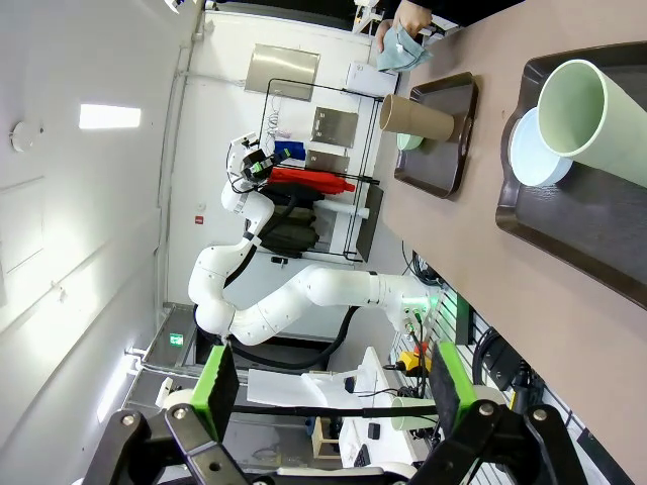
How far does the spot at pixel [84, 212] lie from the point of view of this shot, in metres?

2.334

checking depth order, the spot at pixel [183, 91] or the spot at pixel [380, 406] nearer the camera?

spot at pixel [380, 406]

What's the range from the camera to the spot at pixel [493, 250], in metres?

0.591

Is the camera more than 1 m away from the spot at pixel [573, 223]? Answer yes or no.

no

